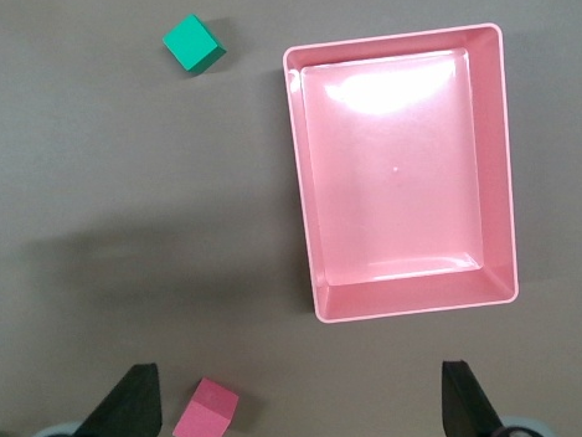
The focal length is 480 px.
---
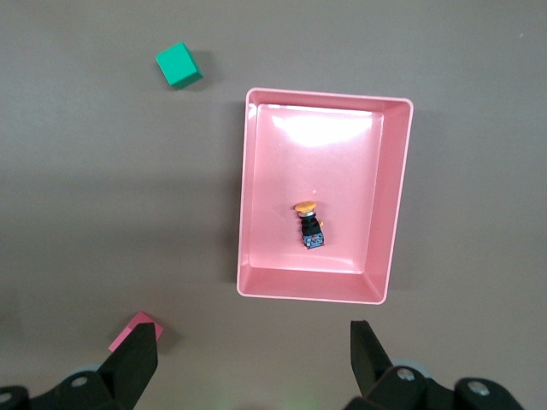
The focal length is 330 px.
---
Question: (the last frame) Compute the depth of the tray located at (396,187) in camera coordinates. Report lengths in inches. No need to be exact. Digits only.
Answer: 19

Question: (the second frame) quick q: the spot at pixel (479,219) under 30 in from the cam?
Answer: Yes.

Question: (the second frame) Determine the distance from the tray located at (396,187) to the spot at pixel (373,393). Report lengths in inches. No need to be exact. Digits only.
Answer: 17

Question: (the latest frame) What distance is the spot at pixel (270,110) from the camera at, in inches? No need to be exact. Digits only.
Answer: 22

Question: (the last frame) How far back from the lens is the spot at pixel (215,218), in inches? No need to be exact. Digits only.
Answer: 24

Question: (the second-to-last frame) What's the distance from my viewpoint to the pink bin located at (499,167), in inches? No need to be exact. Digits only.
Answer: 21

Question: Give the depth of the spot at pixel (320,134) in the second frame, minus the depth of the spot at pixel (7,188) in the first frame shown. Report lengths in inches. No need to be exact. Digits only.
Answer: -5

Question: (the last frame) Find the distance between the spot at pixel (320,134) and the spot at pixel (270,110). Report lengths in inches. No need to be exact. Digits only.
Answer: 4

